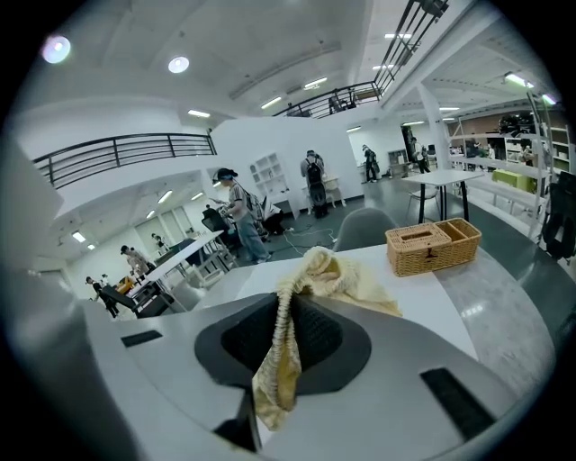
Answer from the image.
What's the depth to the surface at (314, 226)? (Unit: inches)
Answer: 112.8 in.
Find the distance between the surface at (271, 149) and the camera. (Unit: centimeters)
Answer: 354.7 cm.
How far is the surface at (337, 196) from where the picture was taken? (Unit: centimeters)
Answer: 338.6 cm.
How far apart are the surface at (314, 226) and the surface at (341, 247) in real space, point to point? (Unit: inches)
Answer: 83.2 in.
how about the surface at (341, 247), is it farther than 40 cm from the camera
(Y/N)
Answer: Y.
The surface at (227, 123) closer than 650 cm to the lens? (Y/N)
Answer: Y.
